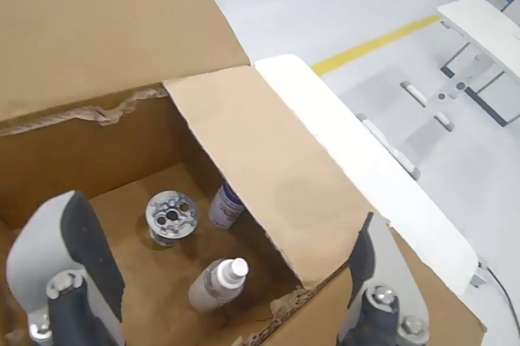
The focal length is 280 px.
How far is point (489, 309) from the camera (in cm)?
121.4
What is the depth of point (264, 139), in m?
0.28
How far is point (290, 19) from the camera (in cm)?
196.6
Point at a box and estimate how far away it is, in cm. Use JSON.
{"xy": [46, 63], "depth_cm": 22.9}
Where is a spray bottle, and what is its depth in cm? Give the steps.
Pixel: (218, 282)
Edges: (204, 269), (234, 299)
Span in the image = sqrt((234 - 204)^2 + (299 - 269)^2) = 42 px
Actual span ≈ 3.9 cm
Depth = focal length * actual span / span in the image = 280 * 3.9 / 42 = 26.0 cm
